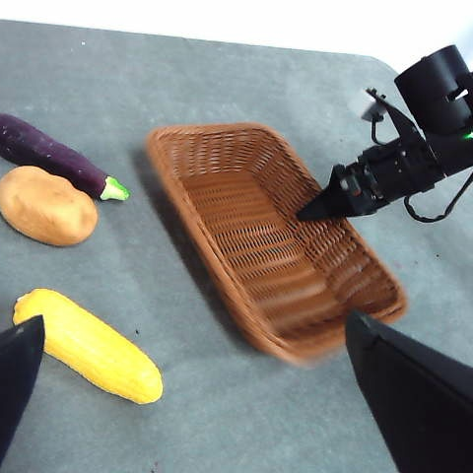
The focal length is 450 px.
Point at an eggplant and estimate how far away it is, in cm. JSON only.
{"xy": [10, 137], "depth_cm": 46.8}
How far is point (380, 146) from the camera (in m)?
0.47
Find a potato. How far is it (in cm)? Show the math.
Position in the image: (38, 202)
Edges: (30, 237), (59, 178)
Span in the image = √((59 - 30)² + (237 - 178)²) = 66 px
Real span ≈ 6.1 cm
Depth = focal length × real span / span in the image = 450 × 6.1 / 66 = 41.6 cm
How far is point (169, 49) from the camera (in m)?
0.78
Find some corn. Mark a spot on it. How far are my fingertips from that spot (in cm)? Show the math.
Where the fingertips would meet: at (196, 327), depth ≈ 13.3 cm
Corn: at (78, 339), depth ≈ 34.5 cm
Ahead = object depth - fingertip depth = 34.5 - 13.3 = 21.2 cm
Right of the fingertips ≈ -9.1 cm
Down from the fingertips ≈ 5.2 cm
Straight-line distance = √(ahead² + right² + down²) = √(21.2² + (-9.1)² + 5.2²) = 23.6 cm
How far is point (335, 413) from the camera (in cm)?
42.4
